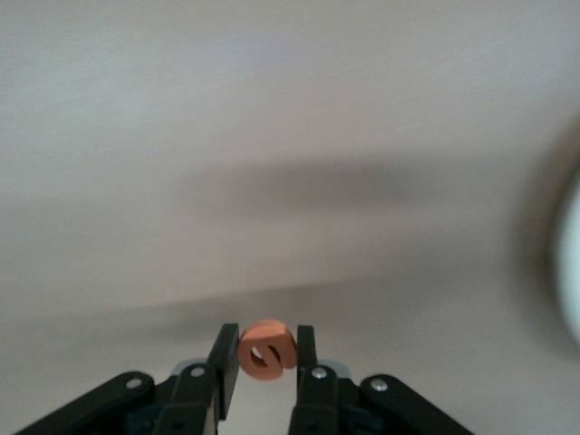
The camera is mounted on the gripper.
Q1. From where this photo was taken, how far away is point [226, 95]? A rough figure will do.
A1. ~19 centimeters

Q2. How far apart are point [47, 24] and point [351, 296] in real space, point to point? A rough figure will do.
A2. ~22 centimeters

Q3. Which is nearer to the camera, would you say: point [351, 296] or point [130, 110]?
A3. Point [130, 110]

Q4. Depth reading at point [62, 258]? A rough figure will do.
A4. ~20 centimeters

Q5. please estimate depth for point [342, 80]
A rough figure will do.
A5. ~19 centimeters

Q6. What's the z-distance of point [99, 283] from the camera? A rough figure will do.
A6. ~20 centimeters

